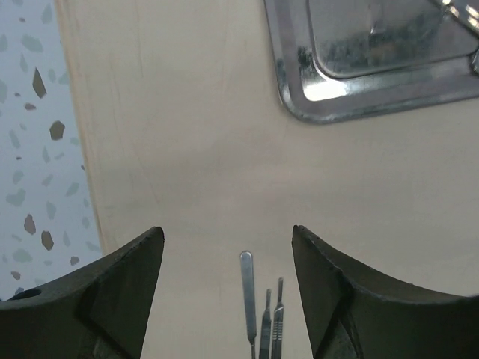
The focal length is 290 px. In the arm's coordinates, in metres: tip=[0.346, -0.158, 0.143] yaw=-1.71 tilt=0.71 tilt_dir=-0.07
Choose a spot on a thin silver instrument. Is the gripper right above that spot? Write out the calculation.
Thin silver instrument: at (247, 257)
Spot straight below the gripper: (242, 189)
Gap right in the image ≈ 0.004 m
Gap up in the image ≈ -0.068 m
Image right, in the arm's axes = (cos(yaw), sin(yaw)) = (cos(-1.71), sin(-1.71)) = (-0.139, -0.990)
Image up, in the arm's axes = (-sin(yaw), cos(yaw)) = (0.990, -0.139)
Move = gap right × image right + gap up × image up = 0.004 × (-0.139, -0.990) + (-0.068) × (0.990, -0.139) = (-0.068, 0.005) m
New position = tip + move = (0.346, -0.158) + (-0.068, 0.005) = (0.278, -0.153) m
Length of the move = √((-0.068)² + 0.005²) = 0.068 m
Lined up (within 0.02 m)? 0.068 ≥ 0.02, so no
